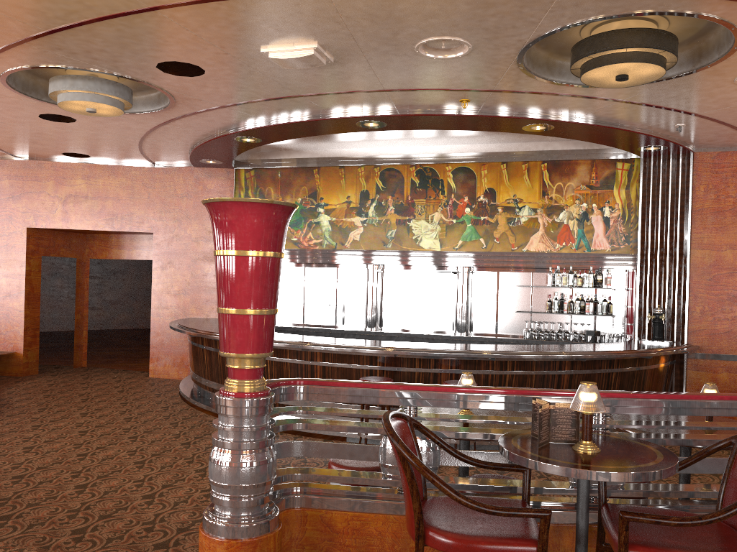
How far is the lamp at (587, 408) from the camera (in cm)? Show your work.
Edges: (587, 382), (587, 454)
Physical span ≈ 27.1 cm
Span in the image = 454 - 382 = 72 px
Focal length ≈ 640 px
Distance = focal length × physical span / span in the image = 640 × 27.1 / 72 = 240.9 cm
